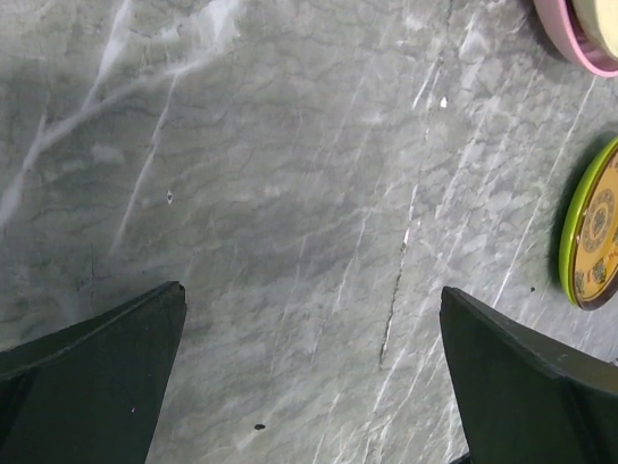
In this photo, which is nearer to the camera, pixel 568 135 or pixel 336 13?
pixel 336 13

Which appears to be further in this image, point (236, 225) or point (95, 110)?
point (236, 225)

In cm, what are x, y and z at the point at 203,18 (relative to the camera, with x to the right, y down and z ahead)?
(-3.3, -6.6, 14.1)

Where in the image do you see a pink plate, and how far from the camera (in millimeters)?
(557, 23), 219 millimeters

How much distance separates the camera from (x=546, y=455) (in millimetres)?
72

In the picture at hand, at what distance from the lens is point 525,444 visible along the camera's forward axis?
3.18 inches

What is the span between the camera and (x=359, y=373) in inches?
9.26

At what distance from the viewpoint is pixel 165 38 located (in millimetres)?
135

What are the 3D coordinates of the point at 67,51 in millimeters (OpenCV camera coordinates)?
(-65, -48, 122)

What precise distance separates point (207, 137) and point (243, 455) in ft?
0.464

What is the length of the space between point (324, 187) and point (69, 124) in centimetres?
9.6

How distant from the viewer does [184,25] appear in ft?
0.452

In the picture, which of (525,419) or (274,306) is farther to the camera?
(274,306)

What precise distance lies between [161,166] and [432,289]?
172 mm

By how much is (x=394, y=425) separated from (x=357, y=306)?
0.103 m

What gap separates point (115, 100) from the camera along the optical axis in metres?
0.132

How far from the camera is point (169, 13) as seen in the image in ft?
0.441

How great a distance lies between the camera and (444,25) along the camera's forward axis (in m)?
0.205
